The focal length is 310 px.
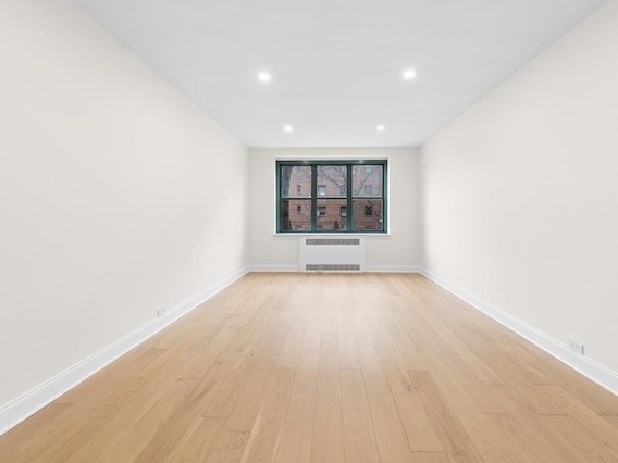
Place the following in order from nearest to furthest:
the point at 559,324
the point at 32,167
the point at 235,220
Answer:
the point at 32,167 → the point at 559,324 → the point at 235,220

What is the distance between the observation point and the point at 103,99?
7.86ft

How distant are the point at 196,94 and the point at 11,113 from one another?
2.09 meters

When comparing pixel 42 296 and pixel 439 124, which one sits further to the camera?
pixel 439 124

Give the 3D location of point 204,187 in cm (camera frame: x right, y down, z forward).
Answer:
(-137, -58, 418)

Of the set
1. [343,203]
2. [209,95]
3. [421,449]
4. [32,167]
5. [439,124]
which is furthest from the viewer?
[343,203]

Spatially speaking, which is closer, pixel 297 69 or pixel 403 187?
pixel 297 69

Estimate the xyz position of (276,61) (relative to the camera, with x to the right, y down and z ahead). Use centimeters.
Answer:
(-28, -154, 283)

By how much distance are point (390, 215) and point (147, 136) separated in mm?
4573

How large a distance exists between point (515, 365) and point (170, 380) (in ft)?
8.00

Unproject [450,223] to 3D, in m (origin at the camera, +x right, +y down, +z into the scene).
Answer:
(2.14, -0.12, 4.60)

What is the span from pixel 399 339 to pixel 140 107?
3.10m

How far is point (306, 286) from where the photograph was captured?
499cm

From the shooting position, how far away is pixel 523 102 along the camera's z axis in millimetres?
2799

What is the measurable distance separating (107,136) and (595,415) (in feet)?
11.9

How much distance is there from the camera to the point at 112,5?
2.15 m

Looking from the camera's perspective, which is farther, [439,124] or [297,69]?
[439,124]

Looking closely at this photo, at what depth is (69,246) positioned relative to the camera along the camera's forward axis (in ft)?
6.85

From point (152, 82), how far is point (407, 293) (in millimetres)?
3969

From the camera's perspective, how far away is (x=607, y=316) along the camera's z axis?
6.41 ft

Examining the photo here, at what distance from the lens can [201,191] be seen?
4.11 meters

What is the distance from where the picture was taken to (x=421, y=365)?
7.42 feet

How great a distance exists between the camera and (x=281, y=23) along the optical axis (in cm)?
230
